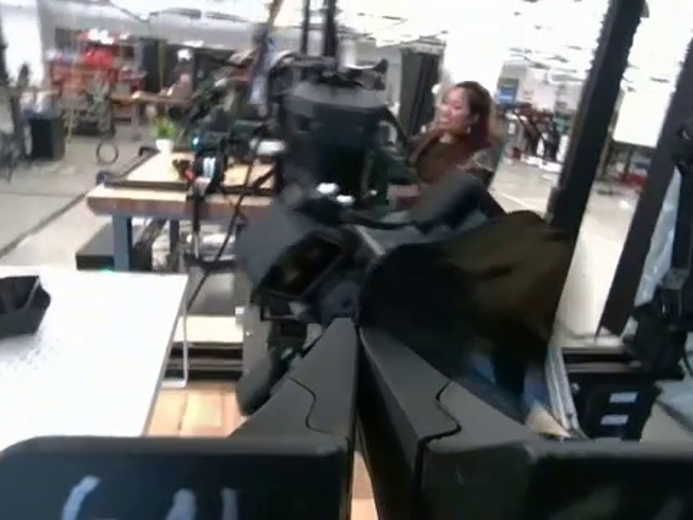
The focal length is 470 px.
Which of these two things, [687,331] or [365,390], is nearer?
[365,390]

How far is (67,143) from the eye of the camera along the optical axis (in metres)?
4.843

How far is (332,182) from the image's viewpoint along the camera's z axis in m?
0.301

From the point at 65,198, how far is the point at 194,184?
3200 millimetres

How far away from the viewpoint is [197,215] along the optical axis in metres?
1.565

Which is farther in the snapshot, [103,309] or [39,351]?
[103,309]

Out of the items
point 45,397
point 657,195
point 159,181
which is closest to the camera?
point 45,397

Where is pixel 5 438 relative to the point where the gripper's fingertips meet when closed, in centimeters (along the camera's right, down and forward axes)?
(-23.0, 9.8, 18.3)

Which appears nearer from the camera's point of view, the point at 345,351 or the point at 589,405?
the point at 345,351

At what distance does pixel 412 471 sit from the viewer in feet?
0.219

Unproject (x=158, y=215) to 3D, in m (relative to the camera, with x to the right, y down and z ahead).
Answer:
(-0.635, -0.148, 1.537)

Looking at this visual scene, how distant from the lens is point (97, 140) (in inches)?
195.03

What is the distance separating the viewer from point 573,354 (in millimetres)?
789

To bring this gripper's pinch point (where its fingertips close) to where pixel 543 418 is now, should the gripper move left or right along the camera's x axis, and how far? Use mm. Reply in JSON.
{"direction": "right", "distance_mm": 262}

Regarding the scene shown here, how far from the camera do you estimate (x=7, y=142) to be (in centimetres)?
460.3

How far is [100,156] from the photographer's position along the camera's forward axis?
500.6 centimetres

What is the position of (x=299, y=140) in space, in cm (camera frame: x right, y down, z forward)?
(-3.0, -7.4, 29.1)

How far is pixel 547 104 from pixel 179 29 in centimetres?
381.9

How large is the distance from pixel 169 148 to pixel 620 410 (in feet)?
7.028

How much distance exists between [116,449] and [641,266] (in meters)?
3.113

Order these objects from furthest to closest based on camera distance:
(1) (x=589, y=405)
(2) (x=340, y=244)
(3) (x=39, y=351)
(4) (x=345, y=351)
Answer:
(1) (x=589, y=405) > (3) (x=39, y=351) > (2) (x=340, y=244) > (4) (x=345, y=351)

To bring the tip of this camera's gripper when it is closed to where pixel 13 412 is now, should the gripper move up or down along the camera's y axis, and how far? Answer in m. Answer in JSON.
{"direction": "down", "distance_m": 0.088}

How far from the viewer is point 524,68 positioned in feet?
15.423

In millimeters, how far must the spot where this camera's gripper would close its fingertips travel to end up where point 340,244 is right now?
155

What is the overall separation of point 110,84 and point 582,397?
532.1 cm

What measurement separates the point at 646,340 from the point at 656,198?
2117 mm

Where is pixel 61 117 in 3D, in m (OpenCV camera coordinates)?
(-3.005, -1.500, 4.733)
